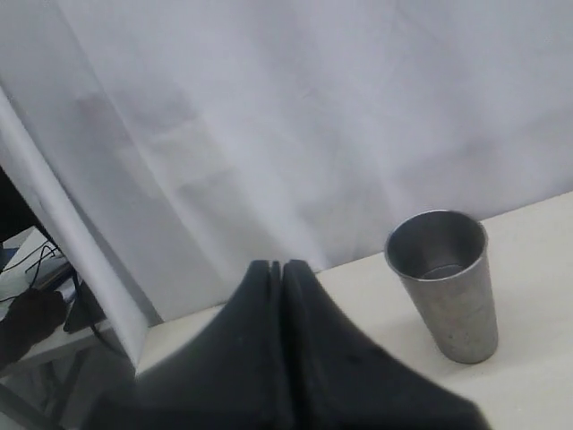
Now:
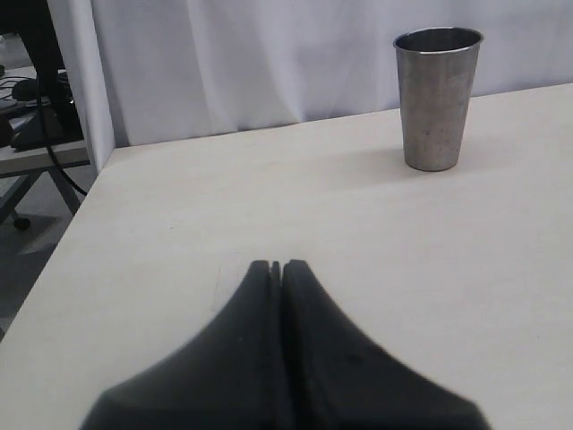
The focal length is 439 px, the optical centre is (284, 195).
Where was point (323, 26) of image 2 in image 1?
[321, 186]
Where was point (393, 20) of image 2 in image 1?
[396, 162]
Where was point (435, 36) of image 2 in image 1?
[437, 220]
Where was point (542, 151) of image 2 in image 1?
out of view
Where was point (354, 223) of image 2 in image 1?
out of view
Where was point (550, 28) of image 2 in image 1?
out of view
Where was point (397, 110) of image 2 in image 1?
hidden
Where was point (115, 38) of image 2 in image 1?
[121, 245]
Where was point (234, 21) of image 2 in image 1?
[227, 206]
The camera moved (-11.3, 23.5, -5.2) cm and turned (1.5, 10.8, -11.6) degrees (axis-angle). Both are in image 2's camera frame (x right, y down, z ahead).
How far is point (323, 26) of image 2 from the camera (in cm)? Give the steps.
In image 1: (321, 186)
Lens distortion: small
Without the rotation = (321, 186) rotated by (-1.5, -10.8, 11.6) degrees = (238, 197)
Shift in y = 197 - 26 = 171 px
Pixels from centre = 197 - 195 = 2 px
Depth = (focal length · move down - pixels from centre · move ahead) / shift = (439 · 23.5 - 2 · (-5.2)) / 171 = (10316.5 - (-10.4)) / 171 = 10326.9 / 171 = 60.4 cm
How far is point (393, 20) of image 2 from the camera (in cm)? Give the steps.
In image 1: (396, 162)
Lens distortion: small
Without the rotation = (396, 162) rotated by (-1.5, -10.8, 11.6) degrees = (314, 189)
Shift in y = 189 - 20 = 169 px
Pixels from centre = 189 - 195 = -6 px
Depth = (focal length · move down - pixels from centre · move ahead) / shift = (439 · 23.5 - (-6) · (-5.2)) / 169 = (10316.5 - 31.2) / 169 = 10285.3 / 169 = 60.9 cm
